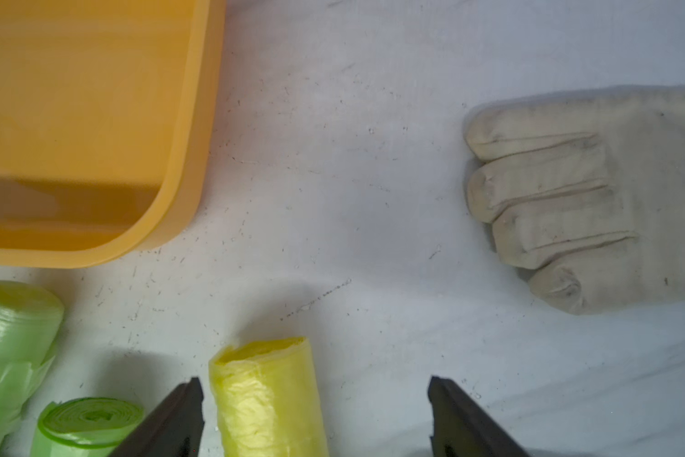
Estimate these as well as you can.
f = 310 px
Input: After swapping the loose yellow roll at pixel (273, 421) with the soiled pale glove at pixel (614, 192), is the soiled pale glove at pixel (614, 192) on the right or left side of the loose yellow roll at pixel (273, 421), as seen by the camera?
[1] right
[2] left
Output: [2] left
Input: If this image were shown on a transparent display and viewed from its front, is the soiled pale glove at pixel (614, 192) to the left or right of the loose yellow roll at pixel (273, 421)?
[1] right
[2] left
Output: [1] right
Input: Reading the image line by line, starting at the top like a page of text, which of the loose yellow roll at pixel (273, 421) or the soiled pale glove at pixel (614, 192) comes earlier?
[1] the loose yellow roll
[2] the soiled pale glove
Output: [2] the soiled pale glove
